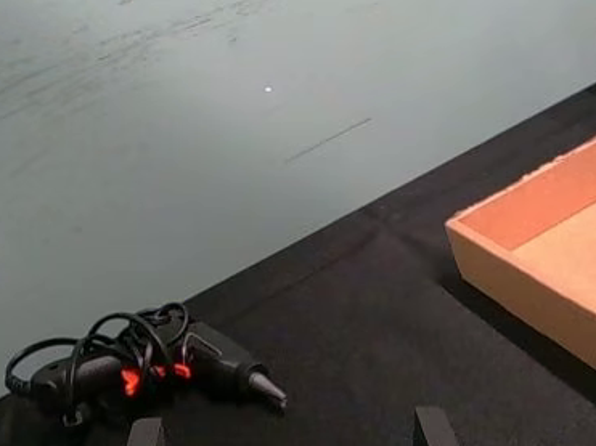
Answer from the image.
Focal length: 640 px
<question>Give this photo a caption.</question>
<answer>A black tool with a bundled cord and an open box rest on a dark surface.</answer>
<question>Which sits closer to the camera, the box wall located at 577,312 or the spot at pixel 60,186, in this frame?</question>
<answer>the box wall located at 577,312</answer>
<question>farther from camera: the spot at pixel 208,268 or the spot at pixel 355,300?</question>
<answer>the spot at pixel 208,268</answer>
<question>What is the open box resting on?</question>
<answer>The open box is on a black surface.</answer>
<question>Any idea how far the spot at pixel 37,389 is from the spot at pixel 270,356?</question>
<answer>roughly 13.2 cm</answer>
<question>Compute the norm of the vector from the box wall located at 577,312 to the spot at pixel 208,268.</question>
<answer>roughly 54.1 cm</answer>
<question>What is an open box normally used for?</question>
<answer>Holding or storing things</answer>
